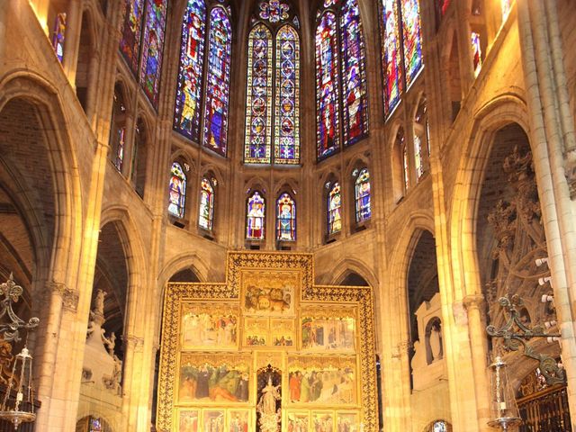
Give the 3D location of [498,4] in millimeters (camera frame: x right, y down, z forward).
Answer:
(4828, -4869, 16141)

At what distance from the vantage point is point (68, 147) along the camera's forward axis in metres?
16.8

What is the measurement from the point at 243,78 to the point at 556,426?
65.0ft

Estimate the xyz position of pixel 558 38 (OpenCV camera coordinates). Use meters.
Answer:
(4.80, -3.16, 12.48)

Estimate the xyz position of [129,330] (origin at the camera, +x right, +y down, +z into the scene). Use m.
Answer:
(-4.86, 3.51, 21.48)

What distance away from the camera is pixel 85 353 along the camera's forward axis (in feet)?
59.9

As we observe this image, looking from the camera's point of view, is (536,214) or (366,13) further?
(366,13)

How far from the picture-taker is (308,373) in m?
21.4

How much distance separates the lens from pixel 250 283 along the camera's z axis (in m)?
22.4

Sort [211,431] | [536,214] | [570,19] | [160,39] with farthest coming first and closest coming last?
[160,39], [211,431], [536,214], [570,19]

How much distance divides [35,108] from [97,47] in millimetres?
4675

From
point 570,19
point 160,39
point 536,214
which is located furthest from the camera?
point 160,39

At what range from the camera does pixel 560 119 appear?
1191 centimetres

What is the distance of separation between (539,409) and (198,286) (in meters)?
11.1

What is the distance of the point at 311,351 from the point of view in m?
21.6

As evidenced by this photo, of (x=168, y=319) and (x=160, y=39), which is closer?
(x=168, y=319)

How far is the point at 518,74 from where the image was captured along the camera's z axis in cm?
1418

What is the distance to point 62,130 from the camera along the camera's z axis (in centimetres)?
1645

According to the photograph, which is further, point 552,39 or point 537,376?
point 537,376

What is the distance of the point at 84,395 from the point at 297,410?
629cm

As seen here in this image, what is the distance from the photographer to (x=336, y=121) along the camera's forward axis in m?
28.2

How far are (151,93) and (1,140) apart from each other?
28.4ft

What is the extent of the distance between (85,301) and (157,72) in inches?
432
